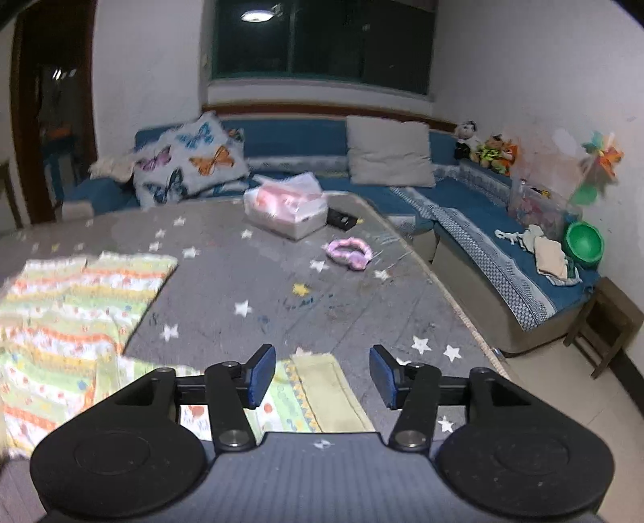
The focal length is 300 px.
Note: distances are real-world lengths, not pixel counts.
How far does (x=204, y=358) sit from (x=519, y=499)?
28.7 centimetres

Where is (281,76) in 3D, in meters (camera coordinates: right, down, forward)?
(-0.345, -1.738, 2.138)

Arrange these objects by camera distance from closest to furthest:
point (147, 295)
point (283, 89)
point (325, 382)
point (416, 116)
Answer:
point (325, 382), point (147, 295), point (283, 89), point (416, 116)

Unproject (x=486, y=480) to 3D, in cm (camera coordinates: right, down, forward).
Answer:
(2.9, 3.6, 3.8)

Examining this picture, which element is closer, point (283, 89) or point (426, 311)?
point (426, 311)

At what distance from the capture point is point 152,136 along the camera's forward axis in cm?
151.7

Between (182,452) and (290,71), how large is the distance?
2801mm

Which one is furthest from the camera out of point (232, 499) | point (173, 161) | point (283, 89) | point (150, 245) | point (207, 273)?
point (283, 89)

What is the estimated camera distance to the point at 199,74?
1.506 metres

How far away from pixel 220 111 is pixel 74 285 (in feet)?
6.300

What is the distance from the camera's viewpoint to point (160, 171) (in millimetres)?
1327

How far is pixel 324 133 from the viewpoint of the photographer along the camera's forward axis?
1765 mm

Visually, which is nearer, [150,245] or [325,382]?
[325,382]

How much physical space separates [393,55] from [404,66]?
5.96 inches

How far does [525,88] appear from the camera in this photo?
1363 millimetres

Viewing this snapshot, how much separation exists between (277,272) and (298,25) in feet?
8.688

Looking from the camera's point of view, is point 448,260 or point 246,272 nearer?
point 246,272

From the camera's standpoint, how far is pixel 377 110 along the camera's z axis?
86.03 inches

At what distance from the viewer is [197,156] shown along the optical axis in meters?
1.402

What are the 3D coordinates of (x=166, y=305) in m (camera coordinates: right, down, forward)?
(-0.189, 0.032, 0.328)

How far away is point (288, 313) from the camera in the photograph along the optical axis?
336mm

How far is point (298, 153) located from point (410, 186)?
0.753 metres

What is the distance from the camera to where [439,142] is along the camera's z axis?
6.276ft
